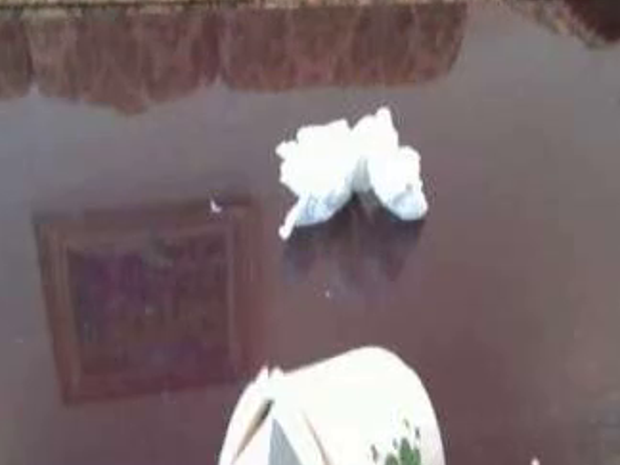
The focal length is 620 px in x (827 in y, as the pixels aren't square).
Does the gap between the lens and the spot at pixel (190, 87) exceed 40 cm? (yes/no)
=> Yes.
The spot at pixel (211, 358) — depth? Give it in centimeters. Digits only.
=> 32.8
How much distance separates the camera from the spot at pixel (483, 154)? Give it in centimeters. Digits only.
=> 54.1
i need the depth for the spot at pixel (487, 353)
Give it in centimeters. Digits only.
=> 34.5
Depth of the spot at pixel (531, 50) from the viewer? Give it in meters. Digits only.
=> 0.760
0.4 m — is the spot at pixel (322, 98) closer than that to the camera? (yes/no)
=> No.
